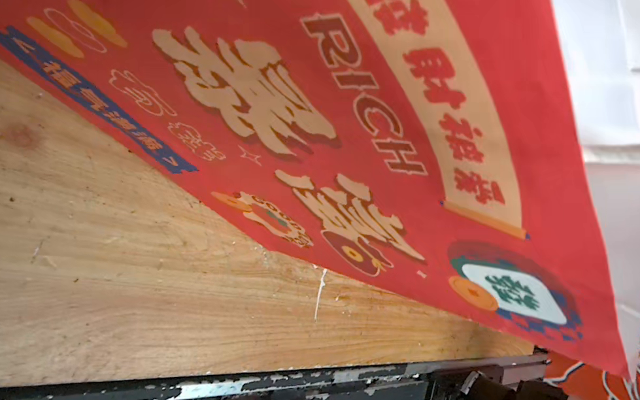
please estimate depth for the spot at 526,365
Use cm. 74 cm.
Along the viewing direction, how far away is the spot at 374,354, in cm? 47 cm.
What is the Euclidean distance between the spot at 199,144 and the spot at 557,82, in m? 0.18 m.
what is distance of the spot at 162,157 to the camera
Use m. 0.28 m.
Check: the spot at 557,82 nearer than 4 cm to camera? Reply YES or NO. NO.
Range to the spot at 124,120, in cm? 26 cm.
